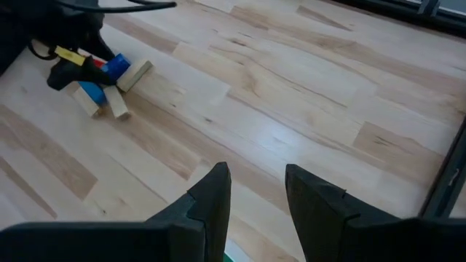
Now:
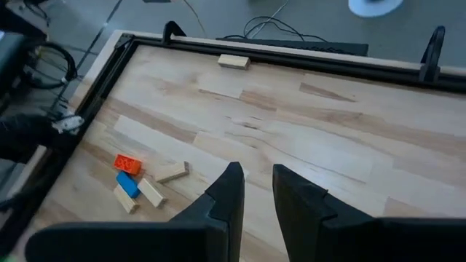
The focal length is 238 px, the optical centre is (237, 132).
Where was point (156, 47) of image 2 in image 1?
out of view
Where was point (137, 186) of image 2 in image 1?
[103, 92]
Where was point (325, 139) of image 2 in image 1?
[315, 63]
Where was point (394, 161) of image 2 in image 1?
[377, 90]
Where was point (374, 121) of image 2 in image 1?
[365, 50]
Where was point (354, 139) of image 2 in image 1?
[343, 65]
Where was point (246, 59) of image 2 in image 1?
out of view
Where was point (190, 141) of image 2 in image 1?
[169, 51]
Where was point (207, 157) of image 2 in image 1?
[187, 69]
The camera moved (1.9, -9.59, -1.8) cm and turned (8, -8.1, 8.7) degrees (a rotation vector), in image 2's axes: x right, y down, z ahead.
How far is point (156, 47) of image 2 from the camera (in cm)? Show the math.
Same point in image 1: out of view, so can't triangulate
Estimated depth ~ 70.8 cm
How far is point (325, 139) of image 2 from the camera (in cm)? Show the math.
Same point in image 1: (315, 63)
Lens distortion: small
Without the rotation = (315, 63) rotated by (-8, 8.1, -8.7) degrees = (341, 81)
Parallax in y = 81 - 139 = -58 px
Pixels from centre = 81 - 132 = -51 px
Depth = (focal length * move down - pixels from centre * move ahead) / parallax = (238 * (-9.59) - (-51) * (-1.8)) / (-58) = (-2282.42 - 91.8) / (-58) = -2374.22 / (-58) = 40.9 cm
